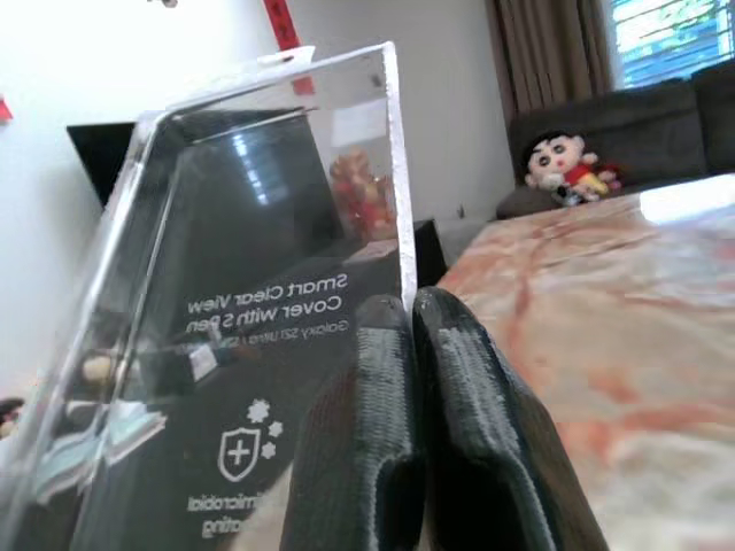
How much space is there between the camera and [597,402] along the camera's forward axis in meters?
0.322

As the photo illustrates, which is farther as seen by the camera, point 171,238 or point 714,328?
point 714,328

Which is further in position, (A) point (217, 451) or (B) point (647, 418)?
(B) point (647, 418)

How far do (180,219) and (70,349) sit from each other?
5.6cm

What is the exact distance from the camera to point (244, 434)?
113 millimetres

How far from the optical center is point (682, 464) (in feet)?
0.825

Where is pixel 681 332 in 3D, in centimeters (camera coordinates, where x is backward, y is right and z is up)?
(-37.1, 24.5, -4.7)

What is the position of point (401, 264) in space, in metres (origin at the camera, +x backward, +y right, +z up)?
(-0.101, 0.006, 0.002)

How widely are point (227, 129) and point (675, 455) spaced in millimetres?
284

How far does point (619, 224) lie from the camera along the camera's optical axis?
69.9 cm

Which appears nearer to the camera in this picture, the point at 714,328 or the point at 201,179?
the point at 201,179

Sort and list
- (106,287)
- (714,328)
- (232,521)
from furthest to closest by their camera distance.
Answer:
1. (714,328)
2. (106,287)
3. (232,521)

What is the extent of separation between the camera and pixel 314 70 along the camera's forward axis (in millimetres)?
161

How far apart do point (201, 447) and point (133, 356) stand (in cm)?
3.7

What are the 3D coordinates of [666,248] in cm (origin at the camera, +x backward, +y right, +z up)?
(-54.7, 34.4, 2.8)

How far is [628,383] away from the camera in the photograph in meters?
0.331

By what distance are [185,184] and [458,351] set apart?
0.136 metres

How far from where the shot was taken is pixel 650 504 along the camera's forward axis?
9.18 inches

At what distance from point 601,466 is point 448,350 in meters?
0.252

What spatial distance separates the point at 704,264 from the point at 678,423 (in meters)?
0.268

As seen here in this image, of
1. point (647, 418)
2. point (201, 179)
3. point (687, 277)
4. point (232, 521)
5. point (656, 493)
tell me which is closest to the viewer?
point (232, 521)

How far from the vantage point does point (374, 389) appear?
6.1cm

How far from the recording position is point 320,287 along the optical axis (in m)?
0.129
